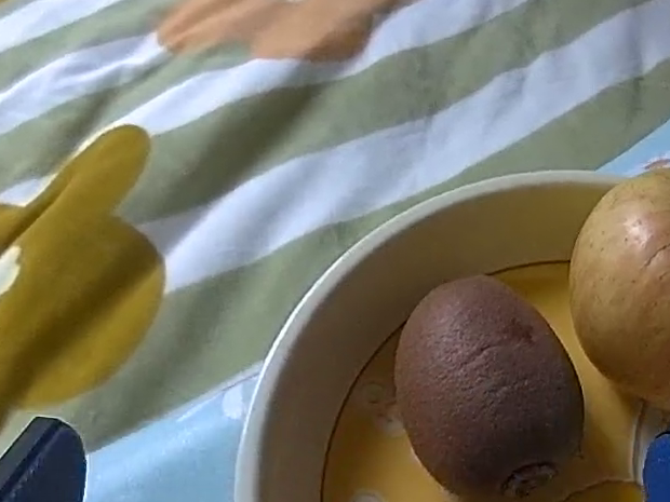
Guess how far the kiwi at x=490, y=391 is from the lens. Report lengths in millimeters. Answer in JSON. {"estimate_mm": 162}
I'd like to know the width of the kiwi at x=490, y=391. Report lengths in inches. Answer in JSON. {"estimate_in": 1.9}
